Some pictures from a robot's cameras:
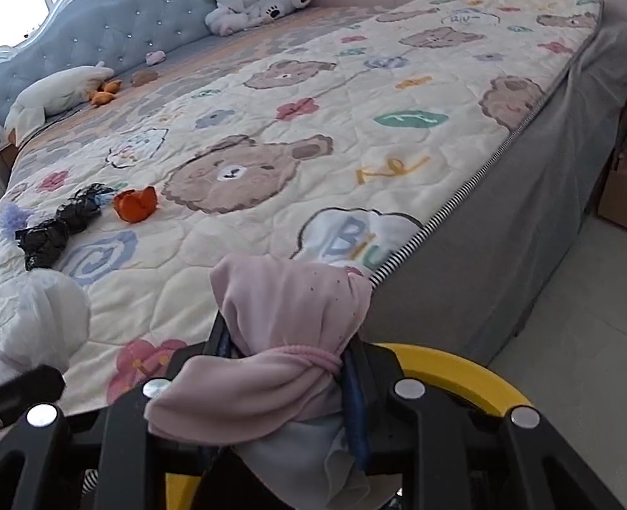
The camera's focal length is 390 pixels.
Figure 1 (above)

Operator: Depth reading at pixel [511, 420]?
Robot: 2.9 inches
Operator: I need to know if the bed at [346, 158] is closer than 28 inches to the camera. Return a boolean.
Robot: true
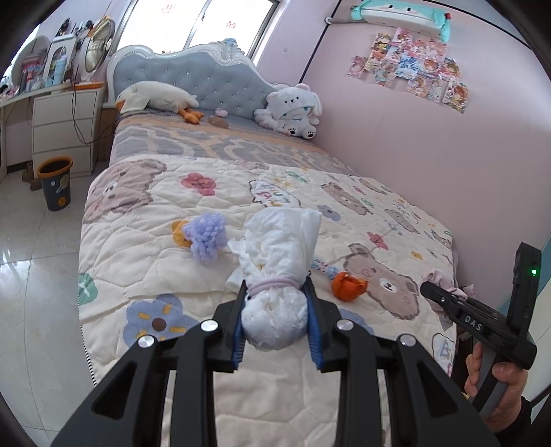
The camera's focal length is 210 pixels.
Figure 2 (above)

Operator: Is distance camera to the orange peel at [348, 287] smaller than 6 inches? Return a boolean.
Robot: false
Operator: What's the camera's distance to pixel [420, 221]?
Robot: 46.7 inches
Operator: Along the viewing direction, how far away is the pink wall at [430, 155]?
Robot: 49.8 inches
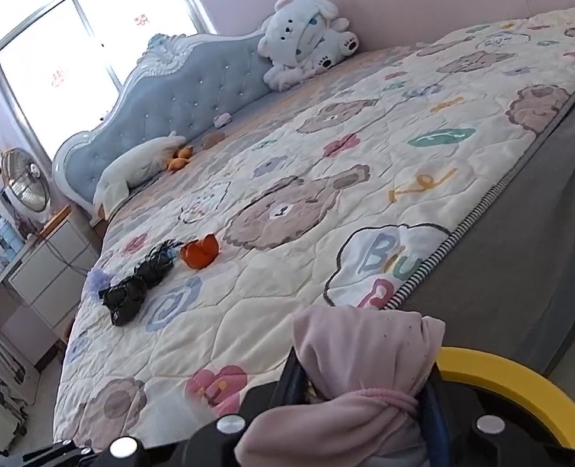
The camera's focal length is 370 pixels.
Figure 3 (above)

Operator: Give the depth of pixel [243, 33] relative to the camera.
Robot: 94.0 inches
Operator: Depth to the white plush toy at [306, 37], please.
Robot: 82.8 inches
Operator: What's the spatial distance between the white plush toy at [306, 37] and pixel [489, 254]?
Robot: 86.0 inches
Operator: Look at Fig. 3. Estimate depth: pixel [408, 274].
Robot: 12.1 inches
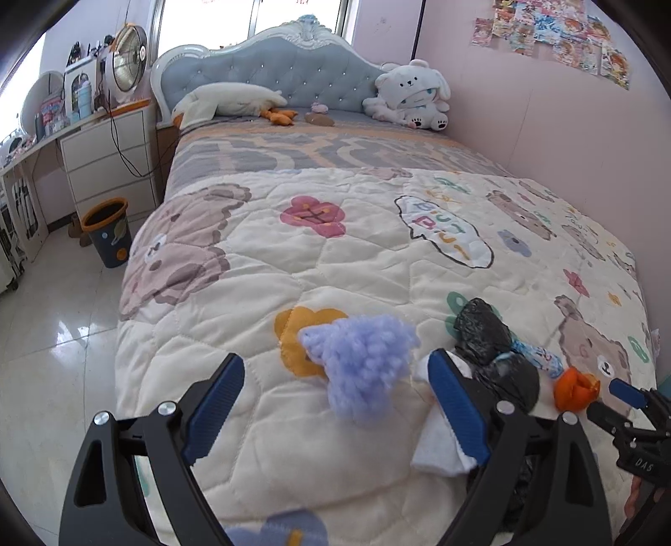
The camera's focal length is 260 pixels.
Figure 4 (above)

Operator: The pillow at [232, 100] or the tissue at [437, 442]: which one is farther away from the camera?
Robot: the pillow
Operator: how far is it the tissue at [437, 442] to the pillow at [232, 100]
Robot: 60.6 inches
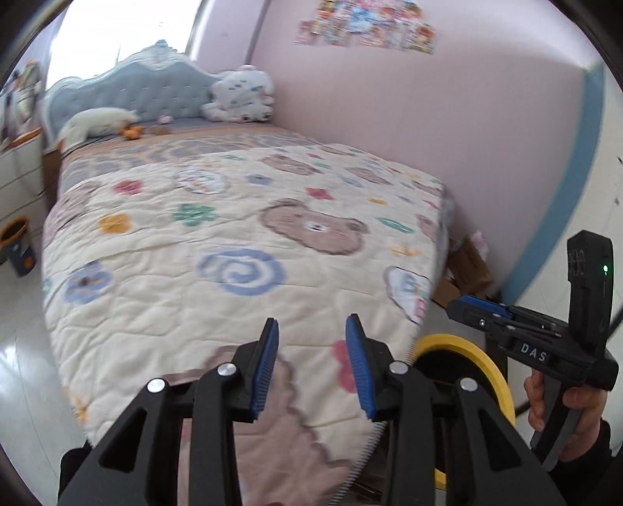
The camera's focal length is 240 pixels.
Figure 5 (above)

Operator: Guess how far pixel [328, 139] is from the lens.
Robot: 70.5 inches
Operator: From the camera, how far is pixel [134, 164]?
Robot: 24.6 inches
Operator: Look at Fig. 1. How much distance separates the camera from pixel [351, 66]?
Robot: 31.1 inches
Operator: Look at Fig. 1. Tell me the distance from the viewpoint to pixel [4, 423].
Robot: 4.6 inches
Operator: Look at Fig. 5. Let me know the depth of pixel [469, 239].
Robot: 48.3 inches
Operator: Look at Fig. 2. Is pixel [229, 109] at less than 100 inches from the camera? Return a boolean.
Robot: true
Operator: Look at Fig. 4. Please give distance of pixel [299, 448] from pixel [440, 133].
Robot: 87.0 inches
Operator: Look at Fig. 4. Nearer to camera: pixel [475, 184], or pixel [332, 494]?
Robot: pixel [332, 494]
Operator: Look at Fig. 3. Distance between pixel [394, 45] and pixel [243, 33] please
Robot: 44.2 inches
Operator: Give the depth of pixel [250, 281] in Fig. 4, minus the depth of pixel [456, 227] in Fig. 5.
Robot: -50.3 inches
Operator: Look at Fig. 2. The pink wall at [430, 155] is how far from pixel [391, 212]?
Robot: 32.7 inches
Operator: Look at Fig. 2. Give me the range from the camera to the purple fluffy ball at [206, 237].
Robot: 9.7 inches
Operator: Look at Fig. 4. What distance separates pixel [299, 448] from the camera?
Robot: 4.8 inches
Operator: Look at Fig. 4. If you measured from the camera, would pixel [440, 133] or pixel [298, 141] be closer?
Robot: pixel [298, 141]
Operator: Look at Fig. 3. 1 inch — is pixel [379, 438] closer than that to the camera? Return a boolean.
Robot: false
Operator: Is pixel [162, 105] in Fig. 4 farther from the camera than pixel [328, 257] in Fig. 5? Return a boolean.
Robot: true
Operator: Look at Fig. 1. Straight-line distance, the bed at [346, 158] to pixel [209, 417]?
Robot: 16.6 inches
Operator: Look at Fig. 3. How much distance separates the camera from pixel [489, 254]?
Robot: 13.1 inches
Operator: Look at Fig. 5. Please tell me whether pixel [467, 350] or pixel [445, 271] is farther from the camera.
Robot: pixel [445, 271]
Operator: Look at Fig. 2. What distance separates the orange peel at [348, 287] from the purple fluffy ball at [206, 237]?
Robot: 9.0 inches
